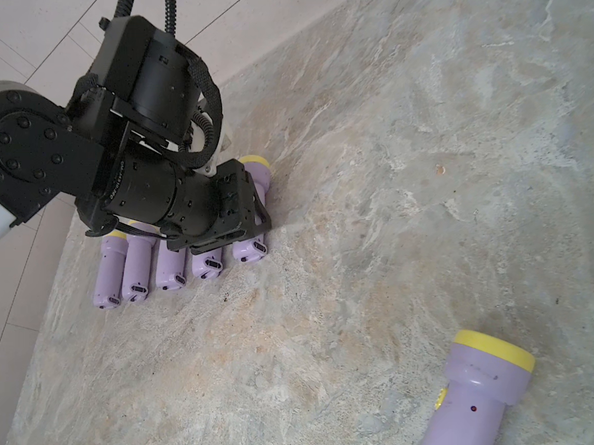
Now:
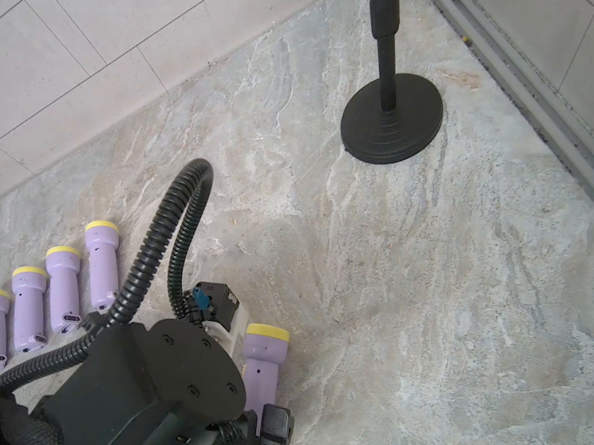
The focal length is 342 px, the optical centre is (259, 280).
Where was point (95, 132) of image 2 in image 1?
[262, 53]
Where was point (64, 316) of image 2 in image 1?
[205, 260]
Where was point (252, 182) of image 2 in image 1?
[484, 111]
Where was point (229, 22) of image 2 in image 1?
out of view
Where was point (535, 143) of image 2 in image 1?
out of view
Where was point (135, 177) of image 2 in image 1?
[303, 104]
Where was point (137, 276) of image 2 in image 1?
moved
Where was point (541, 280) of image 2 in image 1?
out of view
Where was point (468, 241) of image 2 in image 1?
out of view
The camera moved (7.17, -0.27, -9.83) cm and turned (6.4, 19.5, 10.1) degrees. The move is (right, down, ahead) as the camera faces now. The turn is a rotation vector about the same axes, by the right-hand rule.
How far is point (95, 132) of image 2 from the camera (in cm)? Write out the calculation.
Match in image 1: (262, 53)
Lens distortion: small, but non-square pixels can throw off triangulation
Estimated depth ~ 66.6 cm
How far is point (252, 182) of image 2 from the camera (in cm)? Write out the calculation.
Match in image 1: (484, 111)
Lens distortion: small, but non-square pixels can throw off triangulation
Estimated depth ~ 47.2 cm
